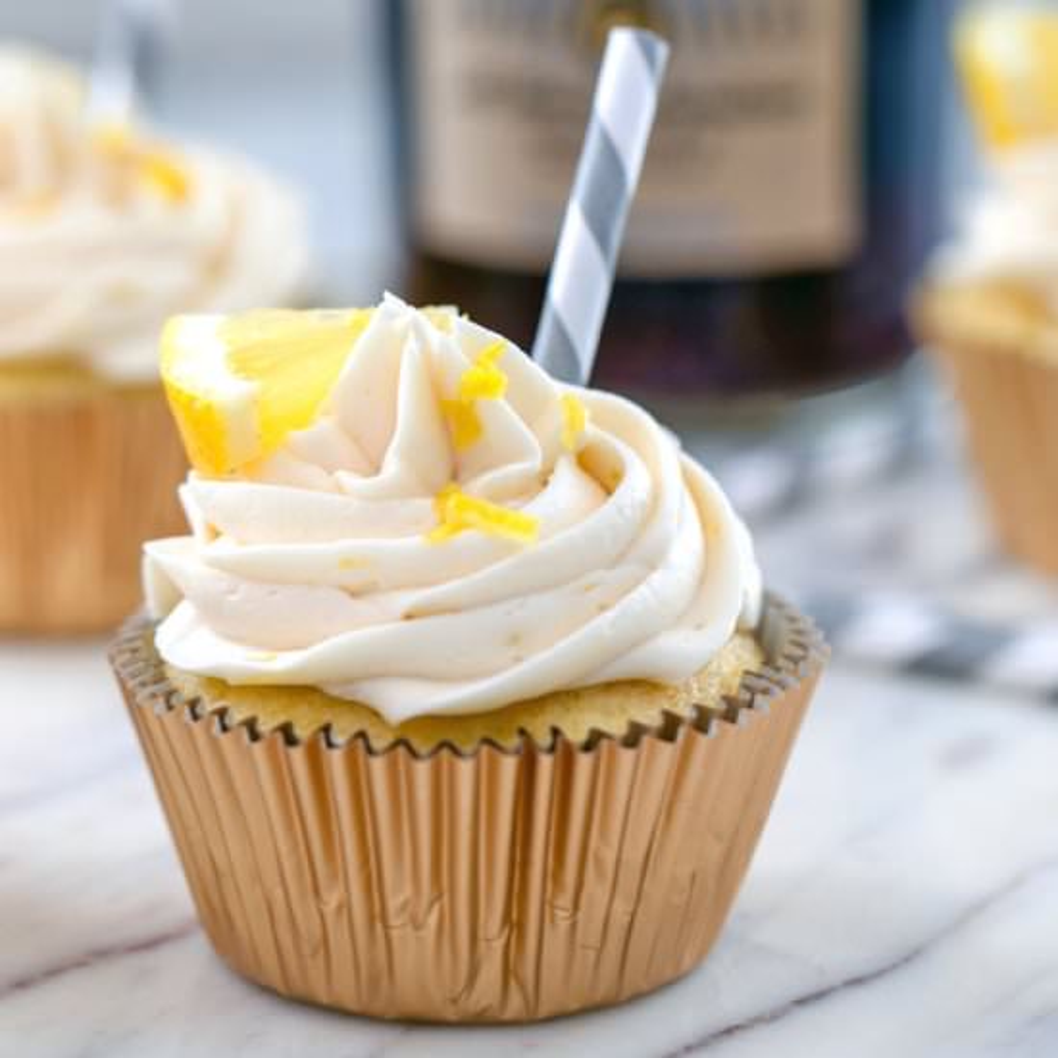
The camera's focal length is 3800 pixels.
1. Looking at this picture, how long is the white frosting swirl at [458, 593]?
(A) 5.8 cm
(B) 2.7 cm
A
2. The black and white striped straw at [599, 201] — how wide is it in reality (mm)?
6 mm
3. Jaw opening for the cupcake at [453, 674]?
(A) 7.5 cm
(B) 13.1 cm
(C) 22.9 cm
A
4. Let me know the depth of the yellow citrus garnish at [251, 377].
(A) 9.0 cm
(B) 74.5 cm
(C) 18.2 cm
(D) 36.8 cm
D
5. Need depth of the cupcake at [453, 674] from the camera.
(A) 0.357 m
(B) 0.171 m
A
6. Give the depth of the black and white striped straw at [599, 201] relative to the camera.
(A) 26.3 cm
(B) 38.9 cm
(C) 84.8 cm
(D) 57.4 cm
B
